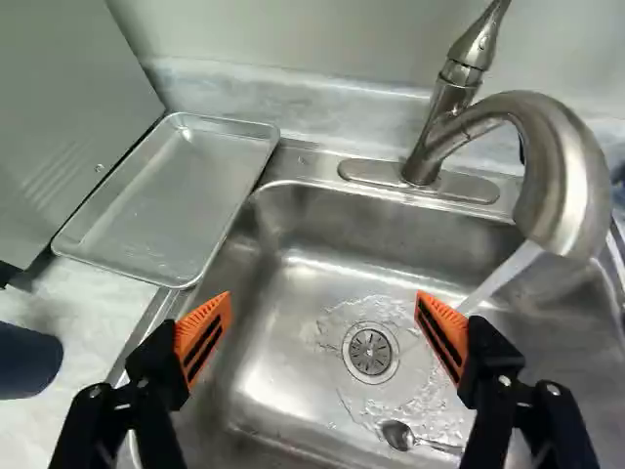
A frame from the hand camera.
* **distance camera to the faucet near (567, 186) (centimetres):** 13
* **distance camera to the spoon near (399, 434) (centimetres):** 40
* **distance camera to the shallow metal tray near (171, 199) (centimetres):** 38
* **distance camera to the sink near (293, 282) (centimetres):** 52
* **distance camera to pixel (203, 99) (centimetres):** 44
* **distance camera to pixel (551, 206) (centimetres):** 14
